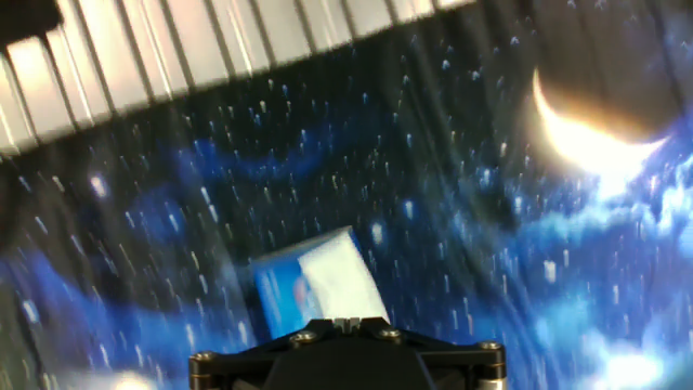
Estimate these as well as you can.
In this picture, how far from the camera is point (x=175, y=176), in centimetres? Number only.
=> 46.9
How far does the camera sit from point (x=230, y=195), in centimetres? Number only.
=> 46.7
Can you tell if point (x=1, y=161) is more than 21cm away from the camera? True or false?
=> true
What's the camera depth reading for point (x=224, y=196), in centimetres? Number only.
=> 46.7
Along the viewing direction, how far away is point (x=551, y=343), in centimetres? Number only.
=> 46.0
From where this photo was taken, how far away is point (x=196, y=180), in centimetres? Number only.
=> 46.8
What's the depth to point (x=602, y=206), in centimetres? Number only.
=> 45.4
